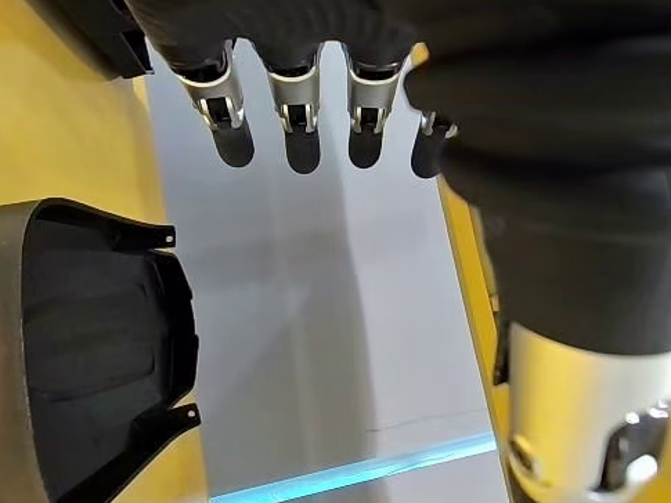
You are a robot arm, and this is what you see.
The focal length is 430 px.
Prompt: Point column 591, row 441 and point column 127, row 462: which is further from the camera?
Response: The more distant is point column 127, row 462.

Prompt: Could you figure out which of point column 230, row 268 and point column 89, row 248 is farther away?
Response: The more distant is point column 230, row 268.

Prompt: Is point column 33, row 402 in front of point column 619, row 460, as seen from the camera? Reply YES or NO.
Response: NO

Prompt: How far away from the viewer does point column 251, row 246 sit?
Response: I'd estimate 0.72 m.

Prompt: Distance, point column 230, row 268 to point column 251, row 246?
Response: roughly 0.05 m

